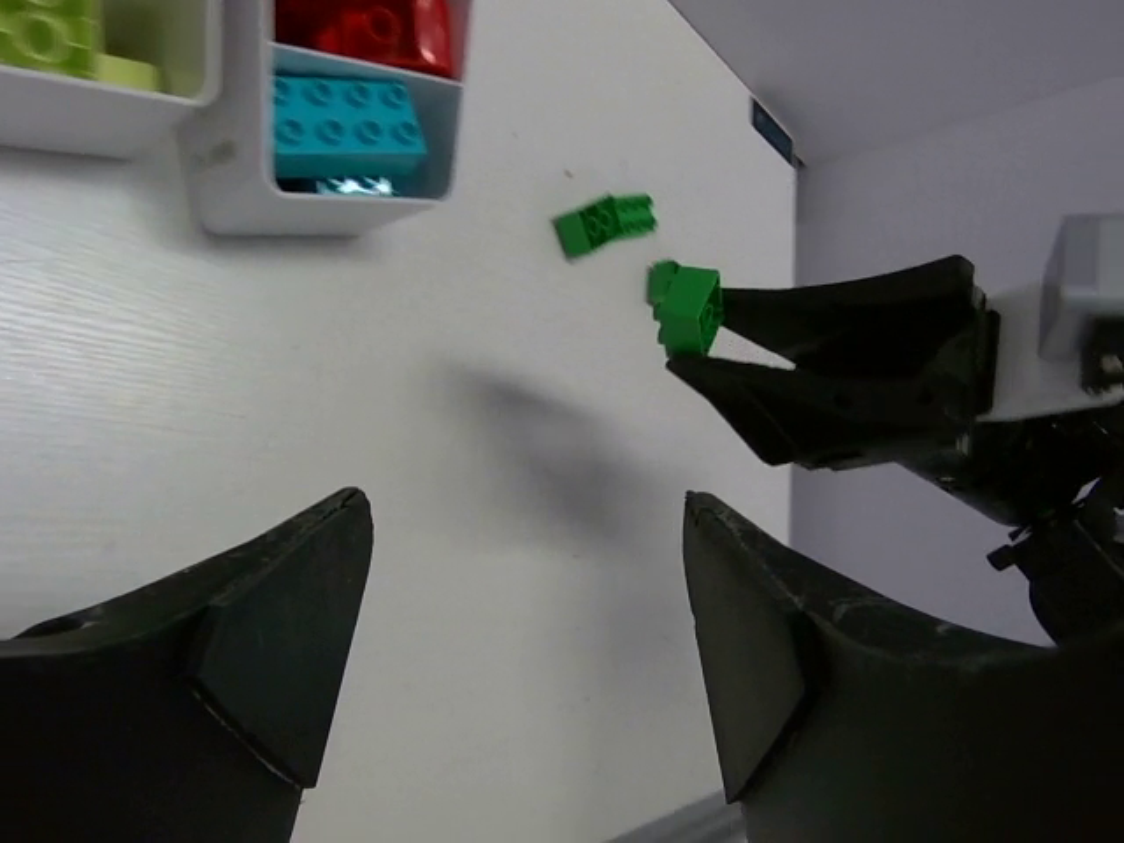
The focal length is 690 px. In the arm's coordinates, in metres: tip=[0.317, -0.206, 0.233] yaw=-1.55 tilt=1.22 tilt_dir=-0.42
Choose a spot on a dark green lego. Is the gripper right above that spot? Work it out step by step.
Dark green lego: at (685, 294)
Going straight down, the gripper lands at: (155, 511)
Gap right in the picture ≈ 0.161 m
Gap up in the picture ≈ 0.099 m
Picture right, in the arm's axes = (cos(yaw), sin(yaw)) = (cos(-1.55), sin(-1.55)) = (0.021, -1.000)
Picture up, in the arm's axes = (-sin(yaw), cos(yaw)) = (1.000, 0.021)
Move = gap right × picture right + gap up × picture up = 0.161 × (0.021, -1.000) + 0.099 × (1.000, 0.021) = (0.102, -0.159) m
Target = tip + move = (0.317, -0.206) + (0.102, -0.159) = (0.419, -0.365) m
Distance to move = √(0.102² + (-0.159)²) = 0.189 m
Lined up (within 0.02 m)? 0.189 ≥ 0.02, so no
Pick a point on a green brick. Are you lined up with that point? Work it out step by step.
Green brick: at (53, 36)
Going straight down, the gripper lands at: (155, 511)
Gap right in the picture ≈ -0.064 m
Gap up in the picture ≈ 0.152 m
Picture right, in the arm's axes = (cos(yaw), sin(yaw)) = (cos(-1.55), sin(-1.55)) = (0.021, -1.000)
Picture up, in the arm's axes = (-sin(yaw), cos(yaw)) = (1.000, 0.021)
Move = gap right × picture right + gap up × picture up = -0.064 × (0.021, -1.000) + 0.152 × (1.000, 0.021) = (0.151, 0.067) m
Target = tip + move = (0.317, -0.206) + (0.151, 0.067) = (0.468, -0.139) m
Distance to move = √(0.151² + 0.067²) = 0.165 m
Lined up (within 0.02 m)? 0.165 ≥ 0.02, so no
